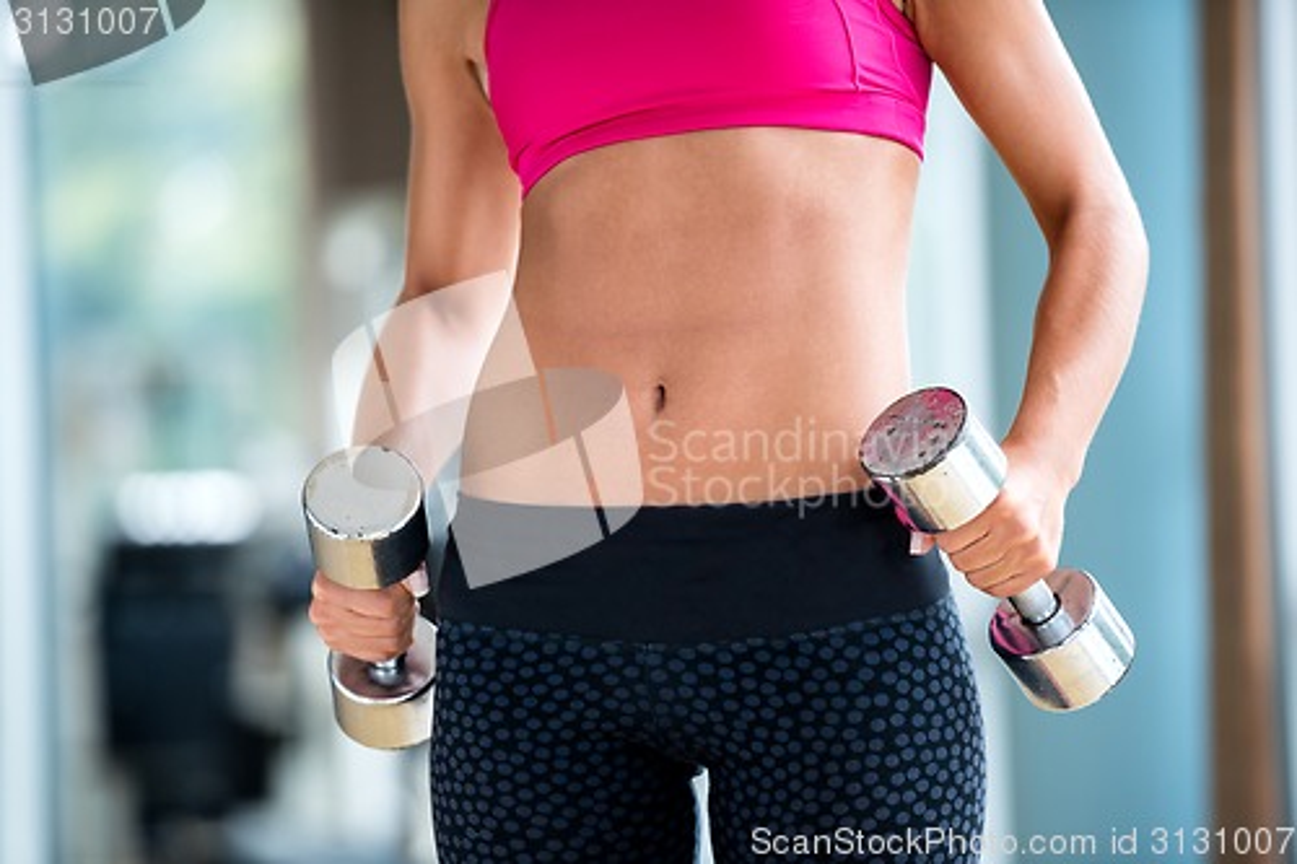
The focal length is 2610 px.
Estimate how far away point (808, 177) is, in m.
1.66
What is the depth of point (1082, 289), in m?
1.63
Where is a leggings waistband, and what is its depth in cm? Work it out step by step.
Pixel: (683, 566)
Opposite edges: (444, 572), (942, 566)
Apparent size = √((942 - 444)² + (572 - 566)²) = 498 px
Actual size ≈ 30.9 cm
Depth = focal length × actual size / apparent size = 2610 × 30.9 / 498 = 161.9 cm
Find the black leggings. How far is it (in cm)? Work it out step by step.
Pixel: (712, 699)
Opposite edges: (437, 714), (971, 683)
Apparent size = √((971 - 437)² + (714 - 683)²) = 535 px
Actual size ≈ 33.2 cm
Depth = focal length × actual size / apparent size = 2610 × 33.2 / 535 = 162.0 cm
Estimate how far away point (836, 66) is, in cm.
165.2
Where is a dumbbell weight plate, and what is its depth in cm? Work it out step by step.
Pixel: (1067, 647)
Opposite edges: (1010, 668), (1124, 621)
Apparent size = √((1124 - 1010)² + (668 - 621)²) = 123 px
Actual size ≈ 7.8 cm
Depth = focal length × actual size / apparent size = 2610 × 7.8 / 123 = 165.5 cm
